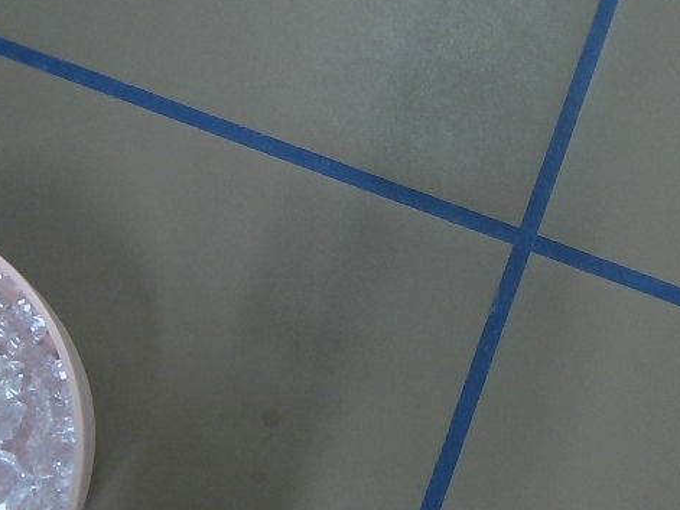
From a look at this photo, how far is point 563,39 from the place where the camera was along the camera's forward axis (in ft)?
1.297

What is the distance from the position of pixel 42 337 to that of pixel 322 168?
0.560 ft

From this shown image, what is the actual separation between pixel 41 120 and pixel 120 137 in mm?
46

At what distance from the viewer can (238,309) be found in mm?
360

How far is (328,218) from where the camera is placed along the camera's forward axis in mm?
371

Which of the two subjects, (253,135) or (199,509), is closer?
(199,509)

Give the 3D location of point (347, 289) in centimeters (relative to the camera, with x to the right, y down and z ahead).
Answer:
(0.4, 1.9, 36.4)

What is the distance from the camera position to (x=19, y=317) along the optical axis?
12.43 inches

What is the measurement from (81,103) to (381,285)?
0.198 meters

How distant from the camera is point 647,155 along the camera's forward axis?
38.4 centimetres

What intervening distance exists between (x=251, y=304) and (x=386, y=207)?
9.1 cm

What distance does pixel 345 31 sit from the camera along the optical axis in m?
0.392

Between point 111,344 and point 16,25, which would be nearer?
point 111,344

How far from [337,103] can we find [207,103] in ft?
0.242

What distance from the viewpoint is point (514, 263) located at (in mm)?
370

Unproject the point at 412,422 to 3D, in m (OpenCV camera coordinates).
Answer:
(0.038, 0.089, 0.352)

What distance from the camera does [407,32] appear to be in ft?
1.289

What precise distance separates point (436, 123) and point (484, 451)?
182 mm

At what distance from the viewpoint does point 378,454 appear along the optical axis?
0.348 meters

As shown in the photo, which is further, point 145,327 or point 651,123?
point 651,123

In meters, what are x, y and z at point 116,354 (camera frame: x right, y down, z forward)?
(-0.120, 0.053, 0.352)
